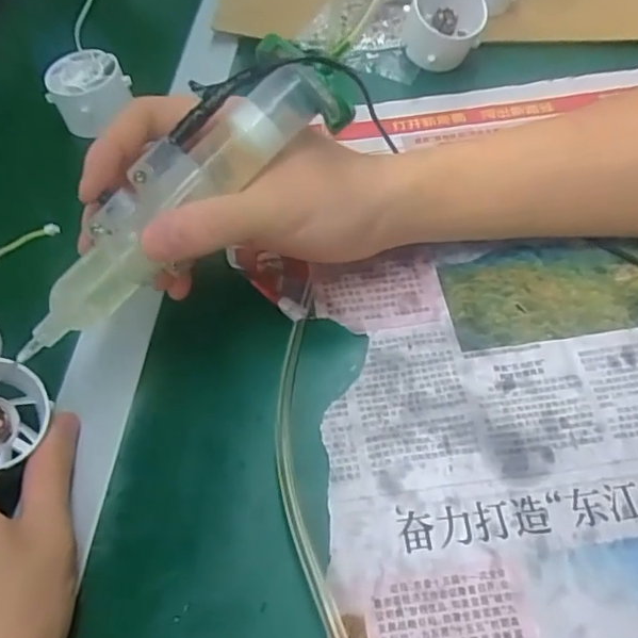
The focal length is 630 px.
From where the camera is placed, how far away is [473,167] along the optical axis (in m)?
0.307

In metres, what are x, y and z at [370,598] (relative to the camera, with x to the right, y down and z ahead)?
(0.021, 0.113, 0.255)

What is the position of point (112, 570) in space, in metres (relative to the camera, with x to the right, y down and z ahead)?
(-0.087, 0.106, 0.267)

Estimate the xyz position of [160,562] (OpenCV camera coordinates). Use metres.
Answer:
(-0.067, 0.104, 0.269)

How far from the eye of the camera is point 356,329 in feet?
1.068

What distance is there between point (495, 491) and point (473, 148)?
164 mm

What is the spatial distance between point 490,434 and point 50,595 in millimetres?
193

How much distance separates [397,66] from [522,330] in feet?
0.759

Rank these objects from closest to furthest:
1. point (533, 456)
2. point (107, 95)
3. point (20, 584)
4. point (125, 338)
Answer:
point (20, 584)
point (533, 456)
point (125, 338)
point (107, 95)

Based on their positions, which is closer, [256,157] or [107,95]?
[256,157]

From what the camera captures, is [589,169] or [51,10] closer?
[589,169]

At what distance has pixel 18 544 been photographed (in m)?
0.245

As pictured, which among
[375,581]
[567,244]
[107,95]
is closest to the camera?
[375,581]

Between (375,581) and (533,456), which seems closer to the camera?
(375,581)

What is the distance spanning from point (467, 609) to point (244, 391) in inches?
5.41

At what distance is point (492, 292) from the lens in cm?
33.6

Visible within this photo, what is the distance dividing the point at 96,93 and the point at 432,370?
0.291 meters

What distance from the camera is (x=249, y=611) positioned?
0.847 ft

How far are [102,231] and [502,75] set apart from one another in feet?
1.011

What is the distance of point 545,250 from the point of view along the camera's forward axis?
1.142 feet

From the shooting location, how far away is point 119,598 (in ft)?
0.855

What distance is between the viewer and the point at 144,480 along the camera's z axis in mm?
288

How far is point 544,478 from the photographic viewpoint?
279mm
